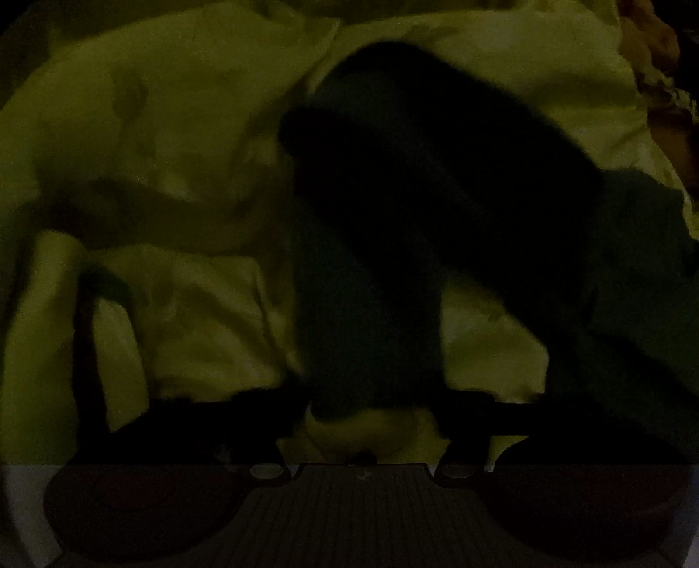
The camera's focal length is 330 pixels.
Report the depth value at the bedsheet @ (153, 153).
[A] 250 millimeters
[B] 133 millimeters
B
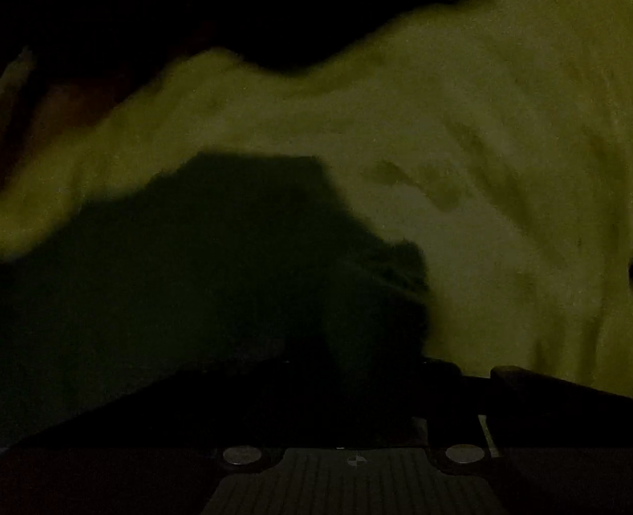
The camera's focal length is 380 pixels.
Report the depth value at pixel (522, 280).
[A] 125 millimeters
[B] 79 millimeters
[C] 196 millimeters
C
